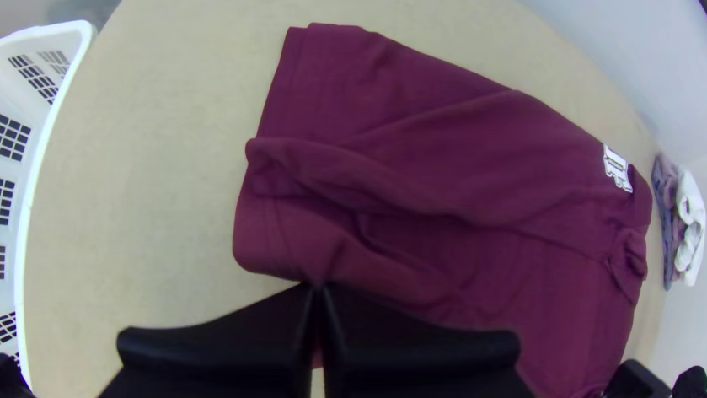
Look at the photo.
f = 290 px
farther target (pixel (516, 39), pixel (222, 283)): pixel (516, 39)
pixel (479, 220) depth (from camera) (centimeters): 21.0
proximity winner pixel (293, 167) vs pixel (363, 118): pixel (293, 167)
